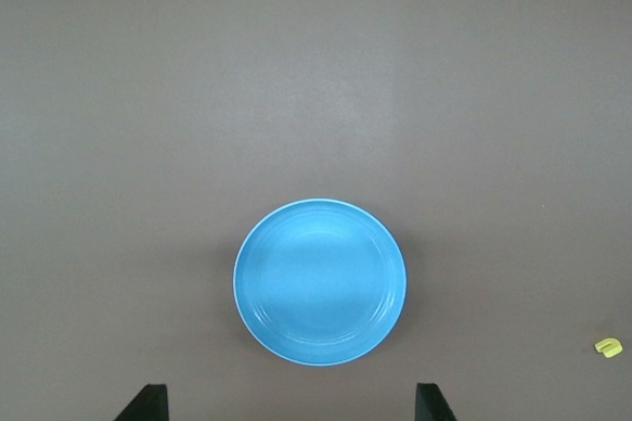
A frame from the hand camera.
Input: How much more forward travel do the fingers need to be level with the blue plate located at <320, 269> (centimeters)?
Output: About 33.7 centimeters.
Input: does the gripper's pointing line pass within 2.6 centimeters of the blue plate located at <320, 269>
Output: Yes.
